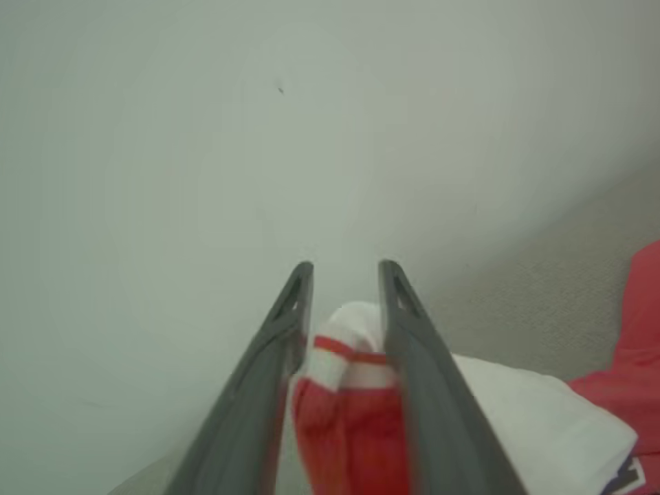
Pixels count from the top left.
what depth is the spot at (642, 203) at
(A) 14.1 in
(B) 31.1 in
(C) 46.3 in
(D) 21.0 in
(A) 14.1 in
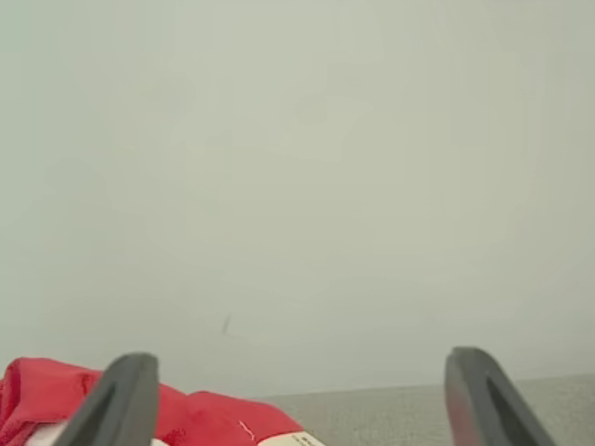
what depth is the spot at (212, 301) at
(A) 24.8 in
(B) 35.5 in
(A) 24.8 in
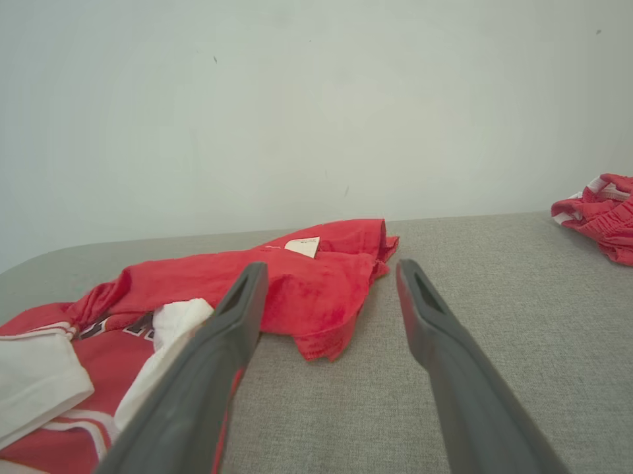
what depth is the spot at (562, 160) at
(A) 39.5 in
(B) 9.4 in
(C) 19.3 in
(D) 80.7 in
(C) 19.3 in
